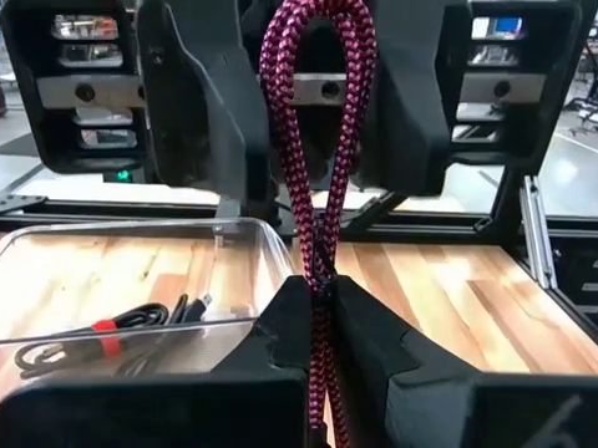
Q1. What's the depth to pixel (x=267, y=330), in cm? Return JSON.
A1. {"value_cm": 7.3}

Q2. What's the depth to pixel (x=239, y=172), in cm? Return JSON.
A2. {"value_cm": 9.8}

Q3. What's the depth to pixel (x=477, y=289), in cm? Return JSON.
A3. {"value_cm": 50.9}

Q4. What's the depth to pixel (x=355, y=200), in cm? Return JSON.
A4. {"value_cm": 63.2}

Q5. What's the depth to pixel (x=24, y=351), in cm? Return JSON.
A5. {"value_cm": 26.4}

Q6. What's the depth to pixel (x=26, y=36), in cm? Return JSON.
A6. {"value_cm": 13.6}

